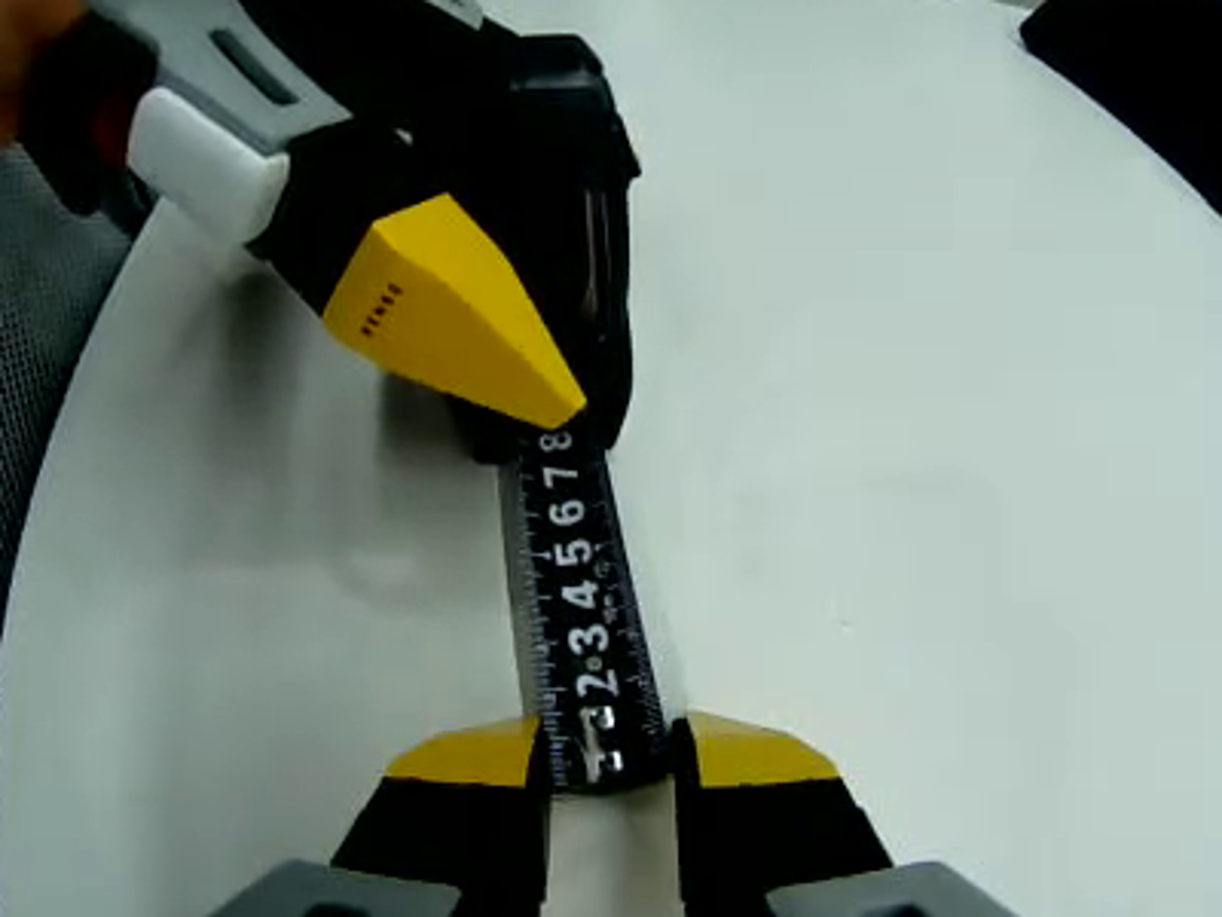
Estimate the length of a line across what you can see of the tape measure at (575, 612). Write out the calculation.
True size ~ 2.4 cm
Opposite edges: (517, 626), (637, 599)
Size in the image = sqrt((637 - 517)**2 + (626 - 599)**2) = 123 px
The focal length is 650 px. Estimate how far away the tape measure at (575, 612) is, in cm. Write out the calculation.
Distance from the camera = focal length * true size / size in the image = 650 * 2.4 / 123 = 12.7 cm
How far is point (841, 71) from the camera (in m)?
0.29
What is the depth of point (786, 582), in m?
0.14
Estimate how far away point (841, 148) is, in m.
0.24
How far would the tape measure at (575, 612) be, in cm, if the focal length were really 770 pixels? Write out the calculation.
Distance from the camera = focal length * true size / size in the image = 770 * 2.4 / 123 = 15.0 cm
